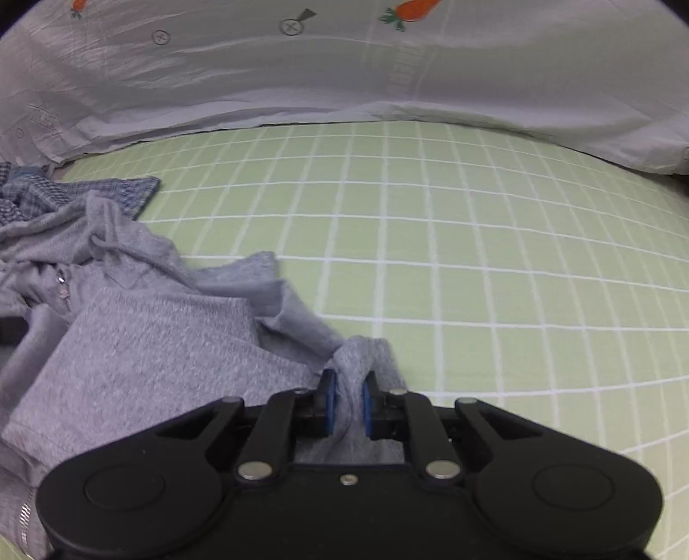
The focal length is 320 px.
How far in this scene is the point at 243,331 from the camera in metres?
0.162

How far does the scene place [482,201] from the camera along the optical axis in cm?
25.9

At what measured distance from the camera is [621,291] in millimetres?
201

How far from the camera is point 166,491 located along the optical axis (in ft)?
0.144

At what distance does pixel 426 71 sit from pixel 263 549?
1.329 feet

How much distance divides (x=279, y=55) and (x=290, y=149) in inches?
5.18

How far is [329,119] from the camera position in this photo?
0.351 m

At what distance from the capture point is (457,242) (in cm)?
23.4

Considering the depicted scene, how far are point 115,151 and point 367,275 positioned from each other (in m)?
0.513

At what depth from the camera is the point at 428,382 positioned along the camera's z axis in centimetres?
17.6

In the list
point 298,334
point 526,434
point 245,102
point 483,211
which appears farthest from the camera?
point 245,102

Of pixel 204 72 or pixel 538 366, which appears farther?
pixel 204 72

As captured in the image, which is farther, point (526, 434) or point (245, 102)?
point (245, 102)

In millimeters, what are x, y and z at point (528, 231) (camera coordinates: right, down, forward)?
(150, -59, 238)

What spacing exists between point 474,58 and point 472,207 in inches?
7.49

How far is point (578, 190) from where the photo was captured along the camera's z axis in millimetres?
271

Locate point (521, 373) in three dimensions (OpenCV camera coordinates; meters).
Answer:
(0.102, 0.043, 0.171)

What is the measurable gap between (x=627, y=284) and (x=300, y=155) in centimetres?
34.4

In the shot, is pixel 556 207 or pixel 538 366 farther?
pixel 556 207

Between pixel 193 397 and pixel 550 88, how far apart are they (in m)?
0.447

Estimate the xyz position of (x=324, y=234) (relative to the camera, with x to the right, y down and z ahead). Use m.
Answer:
(-0.021, -0.051, 0.245)

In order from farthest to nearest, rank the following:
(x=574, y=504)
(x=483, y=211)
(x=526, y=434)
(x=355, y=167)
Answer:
(x=355, y=167), (x=483, y=211), (x=526, y=434), (x=574, y=504)

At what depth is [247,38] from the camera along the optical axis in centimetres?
27.3
